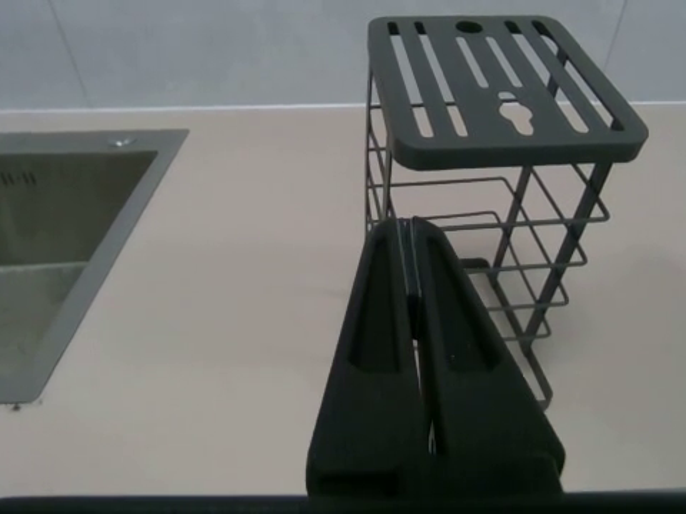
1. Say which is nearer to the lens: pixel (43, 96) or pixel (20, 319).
Between pixel (43, 96) and pixel (20, 319), the lens is nearest to pixel (20, 319).
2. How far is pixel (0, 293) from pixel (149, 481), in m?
Measured in 3D, the distance from pixel (0, 293) to pixel (149, 481) is 0.464 meters.
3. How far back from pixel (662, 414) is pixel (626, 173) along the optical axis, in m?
Pixel (626, 173) sits deeper in the scene than pixel (662, 414), by 0.235 meters.
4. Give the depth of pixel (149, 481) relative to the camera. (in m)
The distance between the camera and pixel (149, 481) comes out to 0.281 meters.
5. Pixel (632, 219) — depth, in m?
Pixel (632, 219) lies at roughly 0.466 meters from the camera.
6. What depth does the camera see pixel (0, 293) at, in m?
Along the camera's viewing axis, pixel (0, 293) is 0.611 meters out.
